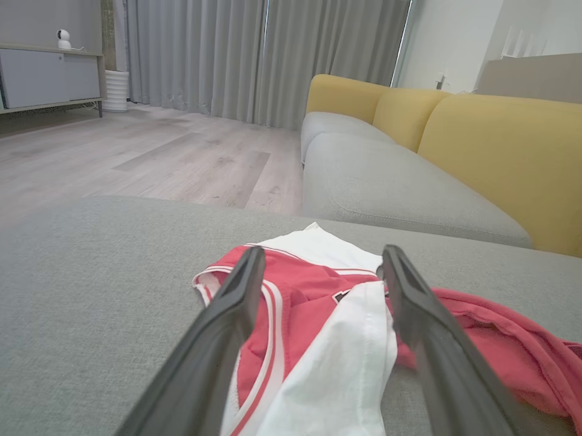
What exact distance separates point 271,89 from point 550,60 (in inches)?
114.44

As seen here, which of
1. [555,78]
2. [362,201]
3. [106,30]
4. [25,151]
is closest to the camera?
[362,201]

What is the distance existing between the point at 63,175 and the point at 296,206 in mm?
1094

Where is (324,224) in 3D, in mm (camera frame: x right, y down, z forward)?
(55, 11, 471)

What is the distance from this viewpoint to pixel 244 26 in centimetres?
333.6

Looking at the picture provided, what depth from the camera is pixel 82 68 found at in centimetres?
235.8

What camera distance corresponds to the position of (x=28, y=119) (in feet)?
7.513

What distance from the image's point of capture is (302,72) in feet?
11.520

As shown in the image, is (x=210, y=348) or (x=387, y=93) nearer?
(x=210, y=348)

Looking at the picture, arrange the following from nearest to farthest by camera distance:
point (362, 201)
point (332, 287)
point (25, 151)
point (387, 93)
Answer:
point (332, 287)
point (362, 201)
point (25, 151)
point (387, 93)

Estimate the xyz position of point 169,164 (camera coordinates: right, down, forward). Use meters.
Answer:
(-0.709, -0.315, 1.828)

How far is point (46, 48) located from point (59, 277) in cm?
244.1

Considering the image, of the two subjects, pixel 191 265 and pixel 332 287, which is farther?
pixel 191 265

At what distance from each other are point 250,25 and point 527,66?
9.540 feet

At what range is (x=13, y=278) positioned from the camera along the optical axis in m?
0.285

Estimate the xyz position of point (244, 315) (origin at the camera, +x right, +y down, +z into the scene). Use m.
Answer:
(-0.013, 0.027, 0.081)

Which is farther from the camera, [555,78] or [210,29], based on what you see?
[210,29]

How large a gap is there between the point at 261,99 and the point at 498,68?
8.731 feet

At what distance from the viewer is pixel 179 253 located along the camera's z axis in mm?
341

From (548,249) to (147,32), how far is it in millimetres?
4108

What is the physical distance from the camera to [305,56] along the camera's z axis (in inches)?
135.62

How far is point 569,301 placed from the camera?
33.8 centimetres

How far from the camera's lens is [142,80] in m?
3.625
